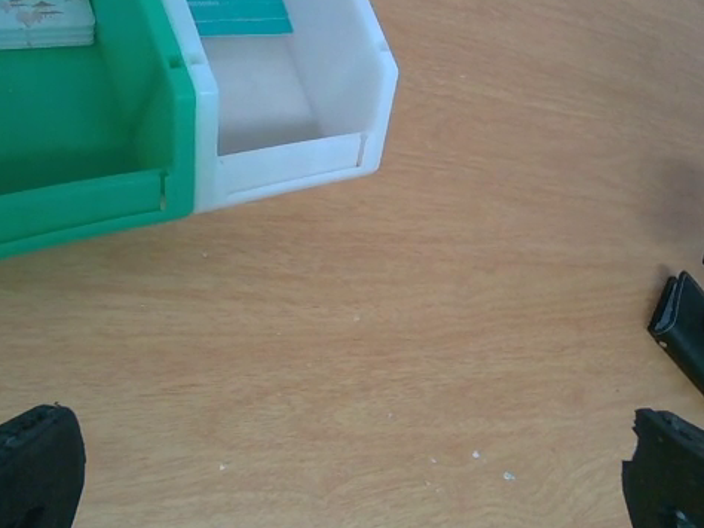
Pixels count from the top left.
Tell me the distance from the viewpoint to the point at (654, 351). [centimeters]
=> I'd say 49.3 centimeters.
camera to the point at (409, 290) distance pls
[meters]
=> That's 0.382 meters.
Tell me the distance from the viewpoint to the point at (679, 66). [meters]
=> Approximately 0.653 meters.
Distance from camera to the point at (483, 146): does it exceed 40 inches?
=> No.
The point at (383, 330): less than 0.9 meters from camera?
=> Yes.
